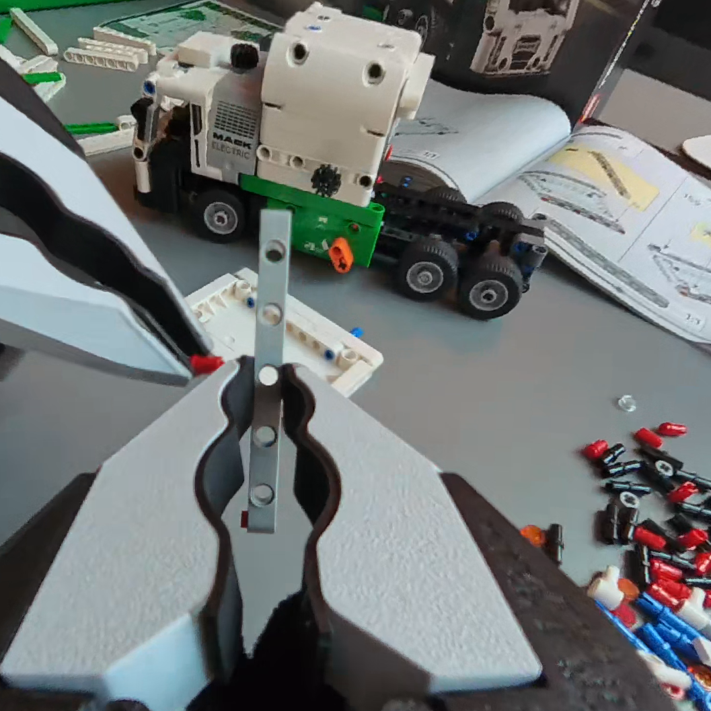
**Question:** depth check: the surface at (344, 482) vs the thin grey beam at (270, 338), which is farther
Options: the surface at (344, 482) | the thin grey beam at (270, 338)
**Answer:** the thin grey beam at (270, 338)

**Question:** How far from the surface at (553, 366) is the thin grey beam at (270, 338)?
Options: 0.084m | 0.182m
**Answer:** 0.182m

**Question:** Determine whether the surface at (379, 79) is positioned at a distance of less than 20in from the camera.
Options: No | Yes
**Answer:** Yes

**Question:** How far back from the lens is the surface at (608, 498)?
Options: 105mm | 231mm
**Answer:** 231mm

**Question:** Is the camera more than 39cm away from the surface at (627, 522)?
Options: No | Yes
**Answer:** No

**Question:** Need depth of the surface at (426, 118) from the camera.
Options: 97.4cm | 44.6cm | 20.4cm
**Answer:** 44.6cm

